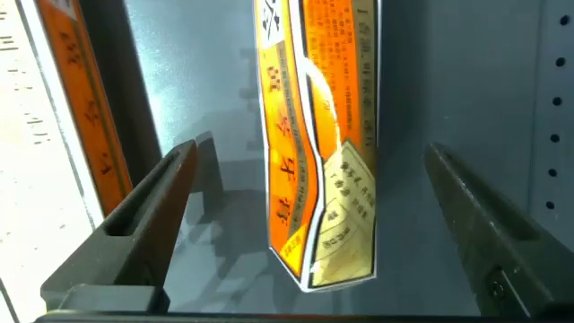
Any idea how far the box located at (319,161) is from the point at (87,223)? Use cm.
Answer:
8.5 cm
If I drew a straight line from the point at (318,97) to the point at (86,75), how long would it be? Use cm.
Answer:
8.5 cm
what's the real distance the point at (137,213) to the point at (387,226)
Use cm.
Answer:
15.7 cm
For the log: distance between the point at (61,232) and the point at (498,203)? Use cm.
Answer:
14.0 cm
